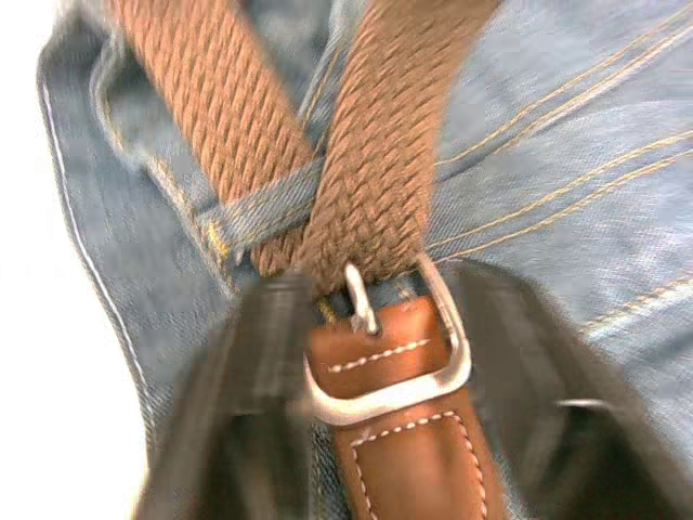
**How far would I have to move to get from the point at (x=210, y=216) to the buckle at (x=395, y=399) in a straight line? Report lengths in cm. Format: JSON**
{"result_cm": 6.7}

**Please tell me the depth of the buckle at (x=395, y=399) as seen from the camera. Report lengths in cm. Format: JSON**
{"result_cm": 9.3}

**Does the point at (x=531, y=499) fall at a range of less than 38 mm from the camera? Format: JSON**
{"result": false}

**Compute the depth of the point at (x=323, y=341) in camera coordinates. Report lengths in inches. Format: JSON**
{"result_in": 3.8}

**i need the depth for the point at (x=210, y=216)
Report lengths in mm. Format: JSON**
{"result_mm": 115}

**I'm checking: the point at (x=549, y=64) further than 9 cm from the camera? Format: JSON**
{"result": true}

